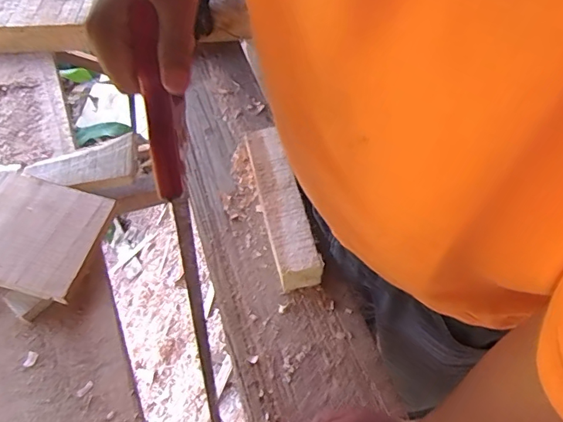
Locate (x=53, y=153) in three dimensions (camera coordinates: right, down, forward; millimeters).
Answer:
(-349, -87, 710)

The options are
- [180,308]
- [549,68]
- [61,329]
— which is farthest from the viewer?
[180,308]

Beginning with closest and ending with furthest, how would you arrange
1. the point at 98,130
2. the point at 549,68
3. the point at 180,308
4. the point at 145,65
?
the point at 549,68 → the point at 145,65 → the point at 180,308 → the point at 98,130

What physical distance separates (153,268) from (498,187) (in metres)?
1.523

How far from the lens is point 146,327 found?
1.478 metres

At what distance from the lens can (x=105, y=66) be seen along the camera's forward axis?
1.065 feet

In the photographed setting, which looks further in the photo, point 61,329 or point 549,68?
point 61,329

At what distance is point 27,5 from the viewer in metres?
0.869

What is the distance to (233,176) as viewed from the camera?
661mm

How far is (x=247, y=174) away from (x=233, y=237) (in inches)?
4.09

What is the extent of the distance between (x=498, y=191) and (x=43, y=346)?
51.9 centimetres

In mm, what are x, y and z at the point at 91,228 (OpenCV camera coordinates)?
(-234, 22, 570)

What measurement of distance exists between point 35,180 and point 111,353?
262 millimetres

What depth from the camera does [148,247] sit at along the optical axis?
170.4cm

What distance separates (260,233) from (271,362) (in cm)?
16.7

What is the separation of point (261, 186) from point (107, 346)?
263mm

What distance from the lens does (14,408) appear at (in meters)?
0.490

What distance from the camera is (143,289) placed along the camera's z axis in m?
1.611

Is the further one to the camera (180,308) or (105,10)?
(180,308)

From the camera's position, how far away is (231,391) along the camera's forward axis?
1165mm

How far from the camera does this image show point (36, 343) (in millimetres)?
528

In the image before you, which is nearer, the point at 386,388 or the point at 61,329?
the point at 386,388

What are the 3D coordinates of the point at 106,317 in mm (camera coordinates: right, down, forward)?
(-206, 126, 545)
